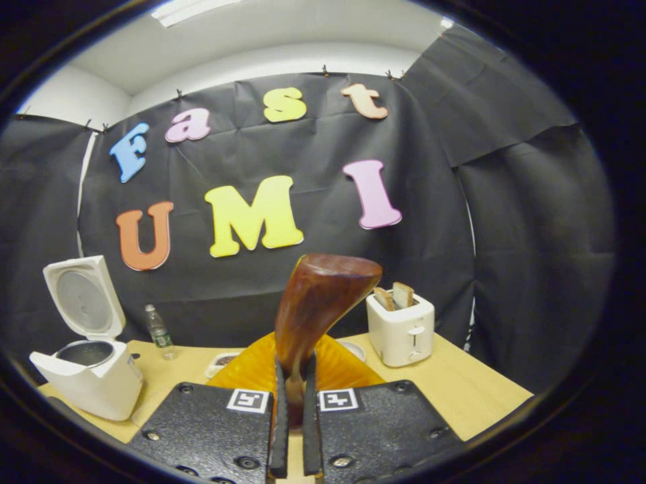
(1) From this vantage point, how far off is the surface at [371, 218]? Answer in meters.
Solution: Approx. 0.783 meters
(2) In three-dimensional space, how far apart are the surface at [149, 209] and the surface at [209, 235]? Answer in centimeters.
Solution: Approx. 32.3 centimeters
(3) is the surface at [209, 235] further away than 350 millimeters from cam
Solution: Yes
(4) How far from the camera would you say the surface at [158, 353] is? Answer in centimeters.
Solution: Approx. 49.4 centimeters
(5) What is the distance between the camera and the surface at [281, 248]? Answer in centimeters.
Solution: Approx. 77.1 centimeters
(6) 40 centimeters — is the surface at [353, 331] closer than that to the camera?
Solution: No
